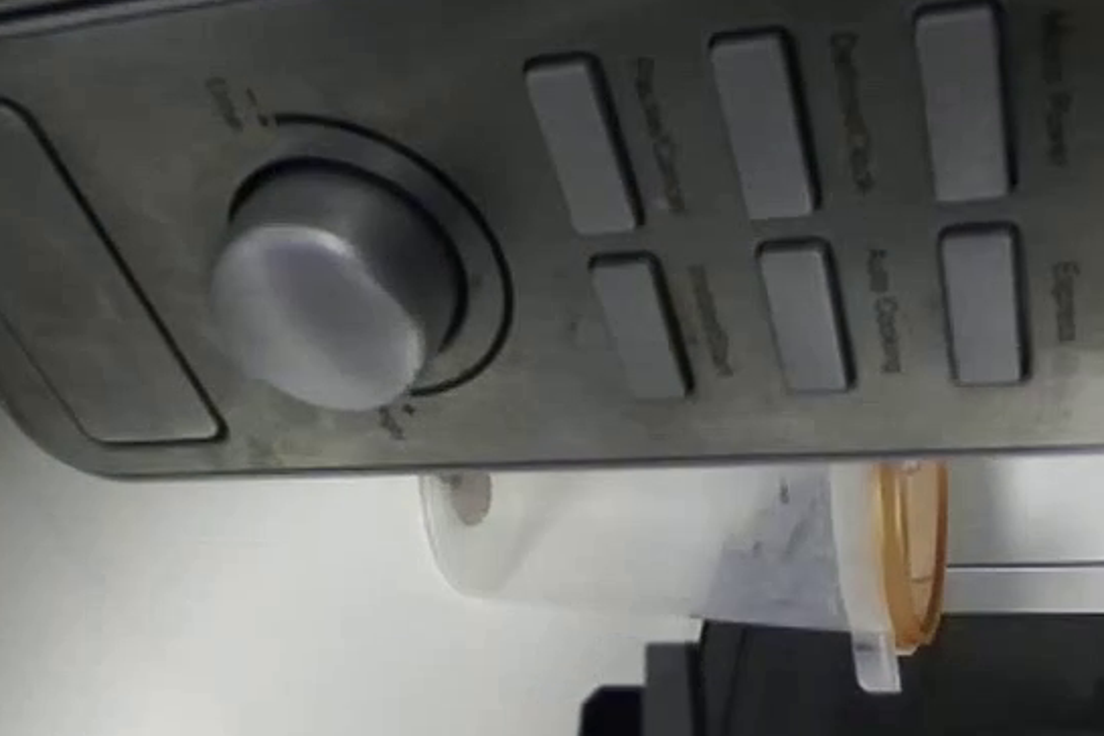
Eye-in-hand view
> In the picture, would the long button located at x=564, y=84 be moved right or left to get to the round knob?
Left.
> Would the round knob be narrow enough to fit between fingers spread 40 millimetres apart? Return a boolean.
True
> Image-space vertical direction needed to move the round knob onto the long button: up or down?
Up.
